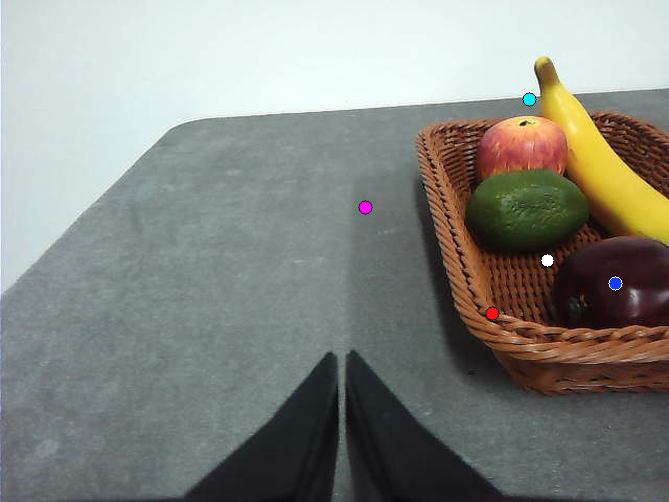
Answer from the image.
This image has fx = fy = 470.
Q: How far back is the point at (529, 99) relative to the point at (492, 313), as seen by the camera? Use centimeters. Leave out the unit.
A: 47.2
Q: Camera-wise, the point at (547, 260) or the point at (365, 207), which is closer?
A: point at (547, 260)
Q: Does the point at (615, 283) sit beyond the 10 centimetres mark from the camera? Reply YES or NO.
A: YES
